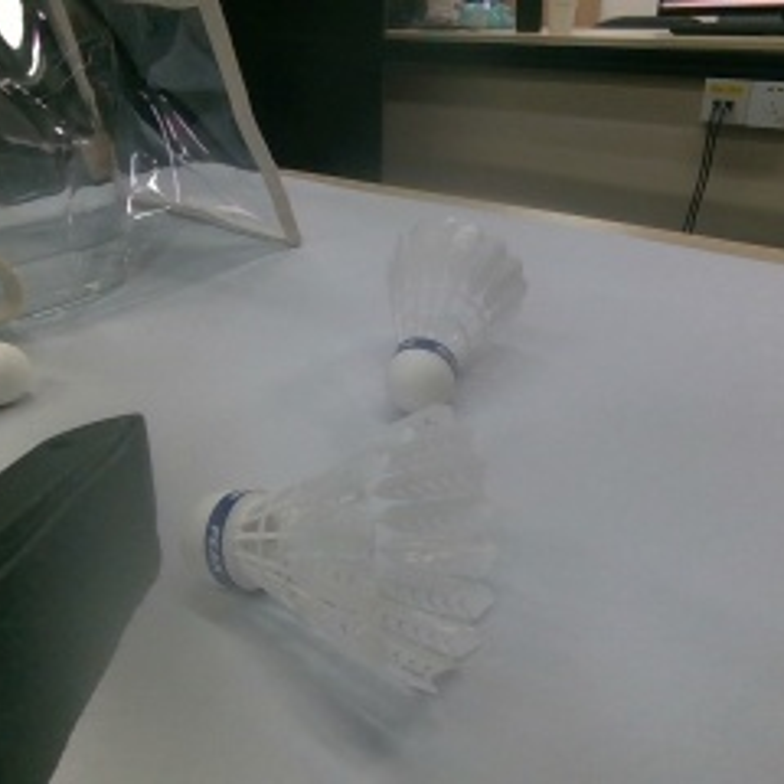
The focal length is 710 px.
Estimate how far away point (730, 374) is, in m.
0.30
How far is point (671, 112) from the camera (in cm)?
142.1
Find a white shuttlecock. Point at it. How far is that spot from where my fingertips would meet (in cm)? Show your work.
Where the fingertips would meet: pixel (486, 432), depth ≈ 11.2 cm
White shuttlecock: pixel (367, 547), depth ≈ 15.6 cm
Ahead = object depth - fingertip depth = 15.6 - 11.2 = 4.4 cm
Right of the fingertips ≈ -2.3 cm
Down from the fingertips ≈ 2.8 cm
Distance = √(ahead² + right² + down²) = √(4.4² + (-2.3)² + 2.8²) = 5.7 cm
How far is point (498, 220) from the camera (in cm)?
51.1
